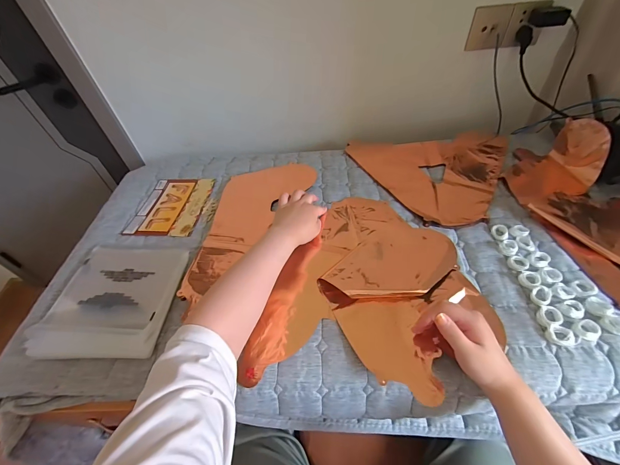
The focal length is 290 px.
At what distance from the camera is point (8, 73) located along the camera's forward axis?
2.666ft

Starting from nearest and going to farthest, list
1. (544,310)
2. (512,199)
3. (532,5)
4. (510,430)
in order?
(510,430) → (544,310) → (512,199) → (532,5)

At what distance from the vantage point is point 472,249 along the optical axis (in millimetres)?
529

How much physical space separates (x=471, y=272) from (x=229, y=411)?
433 millimetres

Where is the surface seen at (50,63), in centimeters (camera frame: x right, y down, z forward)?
(-69.1, -45.1, 77.0)

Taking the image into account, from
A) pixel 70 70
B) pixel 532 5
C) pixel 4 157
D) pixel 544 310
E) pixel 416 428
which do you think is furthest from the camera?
pixel 4 157

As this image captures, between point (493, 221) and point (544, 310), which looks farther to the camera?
point (493, 221)

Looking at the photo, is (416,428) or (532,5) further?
(532,5)

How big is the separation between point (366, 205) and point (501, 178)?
0.30 metres

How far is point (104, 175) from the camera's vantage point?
3.461 feet

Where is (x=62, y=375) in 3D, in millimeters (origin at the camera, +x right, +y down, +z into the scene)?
(-375, 216, 436)

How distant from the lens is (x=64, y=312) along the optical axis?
1.649 feet

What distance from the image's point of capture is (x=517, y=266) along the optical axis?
489 millimetres

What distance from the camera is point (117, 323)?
1.590 feet

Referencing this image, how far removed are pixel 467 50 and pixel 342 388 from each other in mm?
837

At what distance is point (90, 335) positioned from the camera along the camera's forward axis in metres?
0.47

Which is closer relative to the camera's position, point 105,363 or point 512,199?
point 105,363

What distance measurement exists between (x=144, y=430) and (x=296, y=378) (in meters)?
0.22

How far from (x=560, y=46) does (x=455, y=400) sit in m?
0.86

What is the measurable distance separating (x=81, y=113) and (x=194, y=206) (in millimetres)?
537

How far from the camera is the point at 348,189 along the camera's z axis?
2.237 feet

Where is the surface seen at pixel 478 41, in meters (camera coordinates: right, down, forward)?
(0.416, -0.471, 0.711)

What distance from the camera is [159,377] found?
0.995 ft
